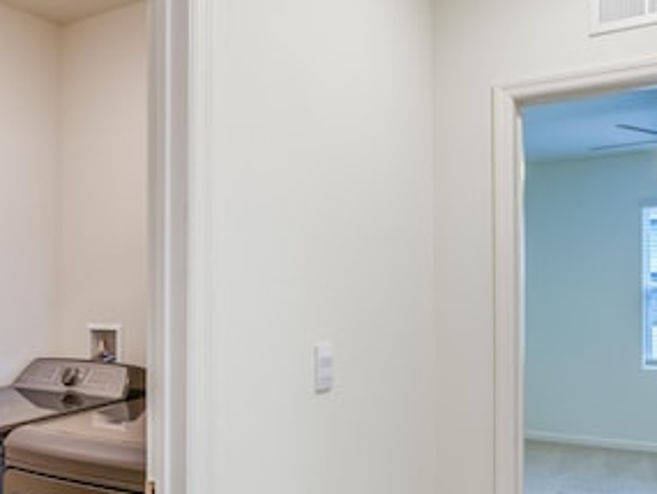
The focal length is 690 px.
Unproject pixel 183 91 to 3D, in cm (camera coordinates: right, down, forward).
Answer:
(-30, -32, 149)

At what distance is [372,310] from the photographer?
2.17 m

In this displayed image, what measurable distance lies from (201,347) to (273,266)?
327 millimetres

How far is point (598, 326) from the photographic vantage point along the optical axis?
6.01 m

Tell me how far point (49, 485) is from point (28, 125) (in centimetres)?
182

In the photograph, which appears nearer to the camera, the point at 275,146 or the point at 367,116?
the point at 275,146

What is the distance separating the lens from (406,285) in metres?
2.39

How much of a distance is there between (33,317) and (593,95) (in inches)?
95.9

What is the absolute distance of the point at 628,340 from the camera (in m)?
5.87

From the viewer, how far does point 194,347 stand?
147cm

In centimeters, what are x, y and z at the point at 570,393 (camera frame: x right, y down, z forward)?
(217, 132, 611)

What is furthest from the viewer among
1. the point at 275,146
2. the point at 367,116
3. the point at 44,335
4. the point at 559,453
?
the point at 559,453

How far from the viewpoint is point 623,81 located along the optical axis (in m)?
2.26

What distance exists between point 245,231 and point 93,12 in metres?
1.96

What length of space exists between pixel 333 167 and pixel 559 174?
15.5 feet

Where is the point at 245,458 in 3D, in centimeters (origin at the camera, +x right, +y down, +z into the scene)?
(-19, 50, 161)

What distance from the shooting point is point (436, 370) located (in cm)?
255

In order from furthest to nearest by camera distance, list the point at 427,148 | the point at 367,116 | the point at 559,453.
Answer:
the point at 559,453
the point at 427,148
the point at 367,116

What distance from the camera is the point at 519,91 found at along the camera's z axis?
7.94 ft

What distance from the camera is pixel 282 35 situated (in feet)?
5.94

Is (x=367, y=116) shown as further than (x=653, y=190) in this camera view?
No

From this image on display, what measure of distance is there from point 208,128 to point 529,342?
5.31 metres

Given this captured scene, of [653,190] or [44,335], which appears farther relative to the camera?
[653,190]
